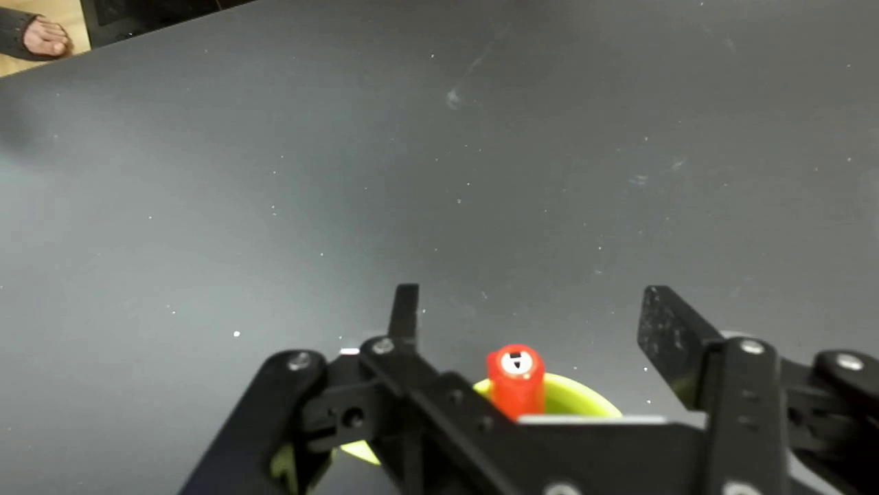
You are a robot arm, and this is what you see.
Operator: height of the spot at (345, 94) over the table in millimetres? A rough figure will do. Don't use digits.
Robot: Zero millimetres
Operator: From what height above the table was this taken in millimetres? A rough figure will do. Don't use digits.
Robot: Two hundred seventy-six millimetres
